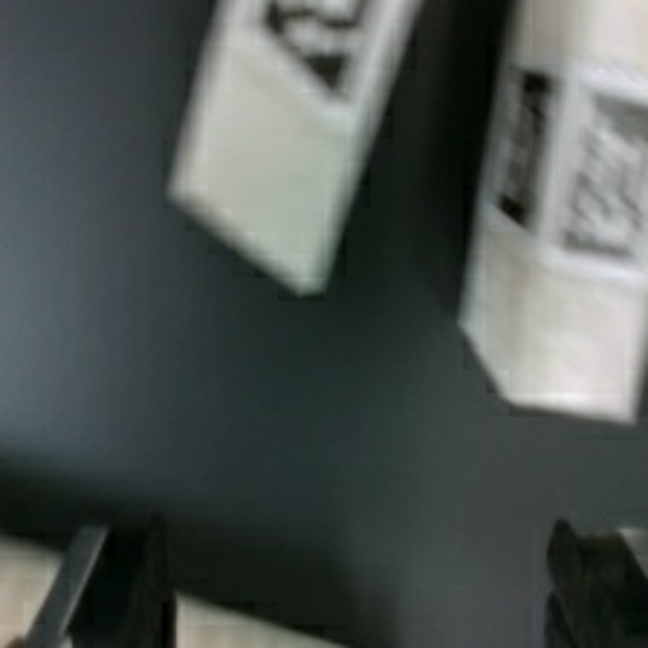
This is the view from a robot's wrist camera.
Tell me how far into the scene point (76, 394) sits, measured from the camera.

12.5 cm

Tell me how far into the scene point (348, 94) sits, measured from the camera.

8.9 cm

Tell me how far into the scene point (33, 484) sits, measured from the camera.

12.8 cm

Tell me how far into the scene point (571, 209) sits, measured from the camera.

9.6 cm

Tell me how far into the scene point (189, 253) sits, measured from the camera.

12.1 cm

